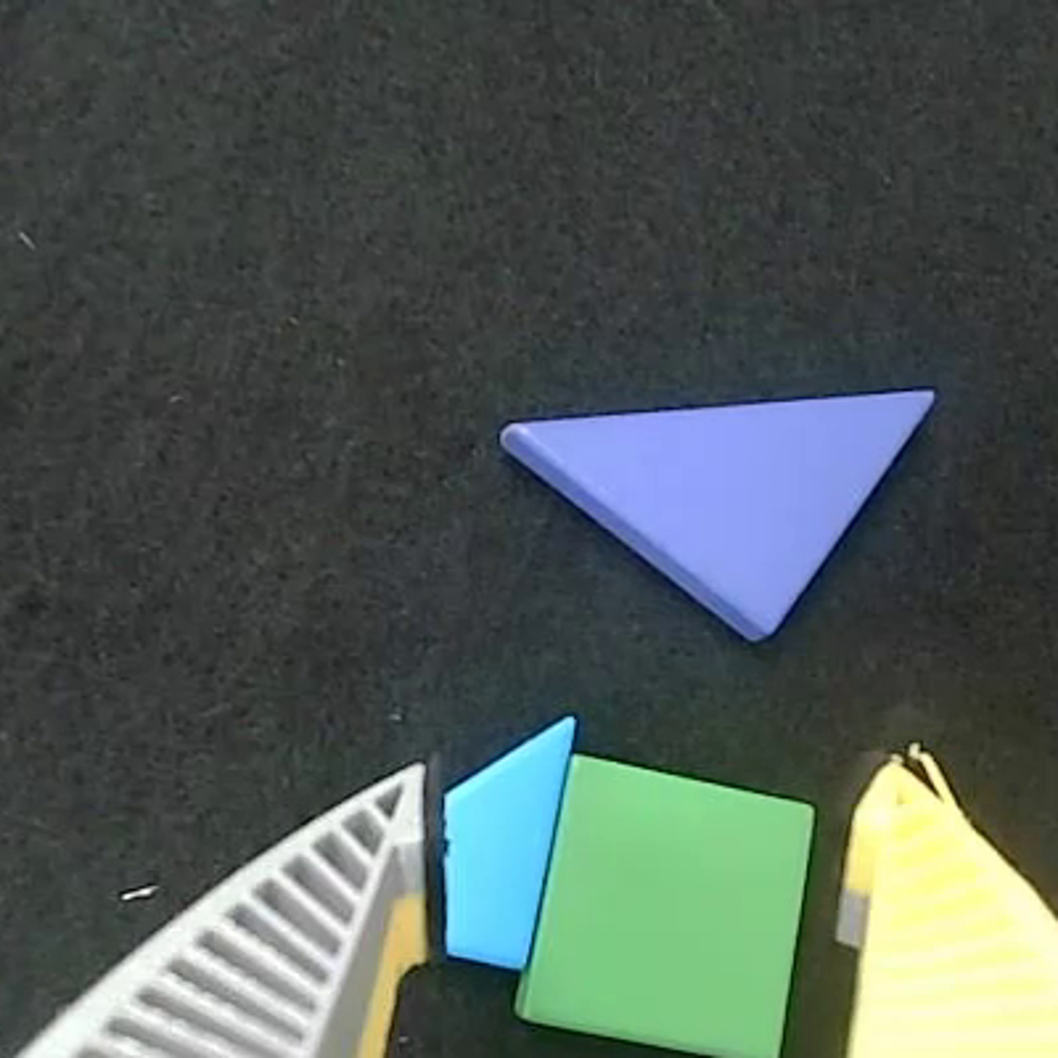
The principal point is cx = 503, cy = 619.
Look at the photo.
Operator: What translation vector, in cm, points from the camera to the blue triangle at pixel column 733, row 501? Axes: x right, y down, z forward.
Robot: [3.3, -1.7, 17.0]
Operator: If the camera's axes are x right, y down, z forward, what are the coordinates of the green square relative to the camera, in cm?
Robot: [2.1, 4.2, 15.6]
